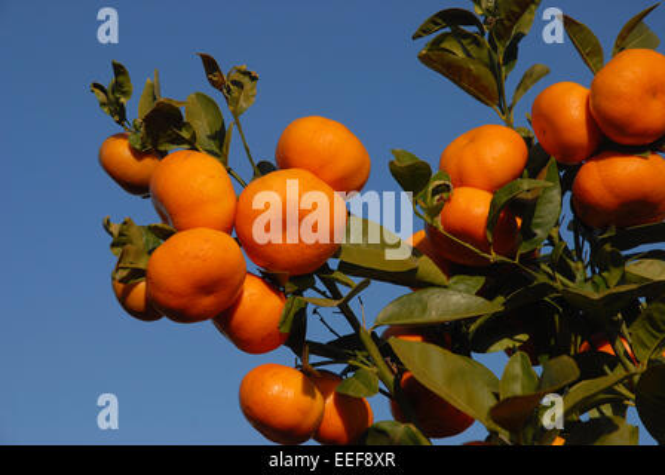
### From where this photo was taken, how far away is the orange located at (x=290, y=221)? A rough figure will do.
61 cm

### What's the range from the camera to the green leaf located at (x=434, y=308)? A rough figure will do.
63 cm

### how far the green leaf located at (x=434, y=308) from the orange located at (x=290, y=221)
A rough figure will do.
10 cm

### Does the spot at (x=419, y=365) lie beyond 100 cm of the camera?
Nope

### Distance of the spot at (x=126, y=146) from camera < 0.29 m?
Nope

